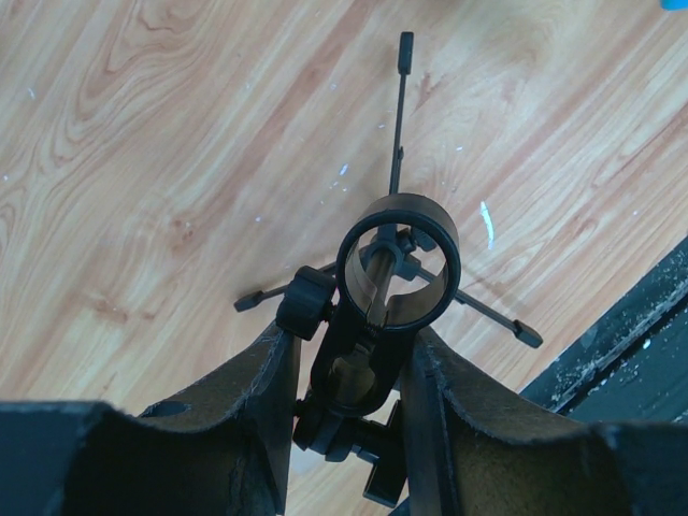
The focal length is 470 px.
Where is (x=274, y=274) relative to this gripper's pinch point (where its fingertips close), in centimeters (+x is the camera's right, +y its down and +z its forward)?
(-5.3, -0.7, 19.3)

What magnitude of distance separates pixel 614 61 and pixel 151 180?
31.8 cm

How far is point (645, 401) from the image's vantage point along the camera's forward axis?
344 mm

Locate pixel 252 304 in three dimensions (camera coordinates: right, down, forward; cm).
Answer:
(-6.7, 3.4, 34.1)

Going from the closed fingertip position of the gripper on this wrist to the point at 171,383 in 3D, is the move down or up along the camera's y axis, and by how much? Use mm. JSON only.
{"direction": "down", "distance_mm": 81}

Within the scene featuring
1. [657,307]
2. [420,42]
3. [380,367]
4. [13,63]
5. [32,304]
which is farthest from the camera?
[32,304]

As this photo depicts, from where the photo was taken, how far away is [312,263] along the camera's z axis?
0.338 m

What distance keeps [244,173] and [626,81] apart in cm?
25.8

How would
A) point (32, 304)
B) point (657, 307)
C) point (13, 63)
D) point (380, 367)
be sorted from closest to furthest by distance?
point (380, 367), point (13, 63), point (657, 307), point (32, 304)

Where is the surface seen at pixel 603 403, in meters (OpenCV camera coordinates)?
(0.199, 0.112, 0.348)

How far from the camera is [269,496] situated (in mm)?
83

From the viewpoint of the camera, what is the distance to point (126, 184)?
1.090 feet

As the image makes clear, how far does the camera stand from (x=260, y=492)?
7.5 centimetres

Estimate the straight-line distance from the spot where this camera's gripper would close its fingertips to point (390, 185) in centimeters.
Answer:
17.9

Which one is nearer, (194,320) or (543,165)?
(543,165)

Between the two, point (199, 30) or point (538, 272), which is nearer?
point (199, 30)

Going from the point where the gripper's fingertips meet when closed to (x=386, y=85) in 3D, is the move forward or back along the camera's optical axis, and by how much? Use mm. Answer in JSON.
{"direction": "forward", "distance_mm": 154}

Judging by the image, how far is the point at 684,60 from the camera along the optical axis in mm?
287

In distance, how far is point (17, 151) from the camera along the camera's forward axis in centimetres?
33.1

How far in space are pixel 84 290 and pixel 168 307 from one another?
66 millimetres

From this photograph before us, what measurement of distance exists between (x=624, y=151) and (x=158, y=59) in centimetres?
31.4

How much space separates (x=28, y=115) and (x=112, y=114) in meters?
0.060

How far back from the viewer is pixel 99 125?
0.323 metres

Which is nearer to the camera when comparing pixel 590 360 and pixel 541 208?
pixel 541 208

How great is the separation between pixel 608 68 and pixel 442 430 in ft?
0.994

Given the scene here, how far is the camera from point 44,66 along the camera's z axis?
12.39 inches

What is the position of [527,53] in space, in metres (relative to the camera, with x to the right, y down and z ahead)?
(0.117, -0.130, 0.292)
